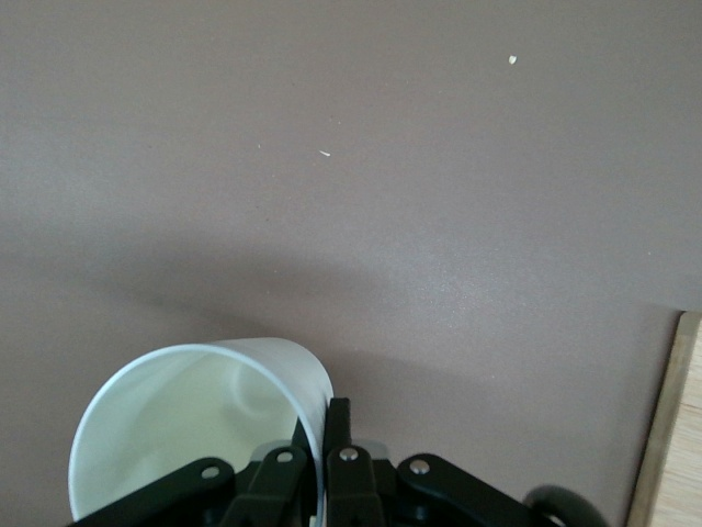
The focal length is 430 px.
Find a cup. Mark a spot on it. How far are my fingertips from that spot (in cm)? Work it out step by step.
Where the fingertips would meet: at (325, 419), depth ≈ 16.4 cm
Cup: at (187, 403), depth ≈ 17.4 cm
Ahead = object depth - fingertip depth = 17.4 - 16.4 = 1.0 cm
Right of the fingertips ≈ -5.8 cm
Down from the fingertips ≈ -0.3 cm
Total distance = sqrt(ahead^2 + right^2 + down^2) = sqrt(1.0^2 + (-5.8)^2 + (-0.3)^2) = 5.9 cm
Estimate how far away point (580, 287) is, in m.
0.238
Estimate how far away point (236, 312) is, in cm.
23.6
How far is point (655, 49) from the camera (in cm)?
24.2
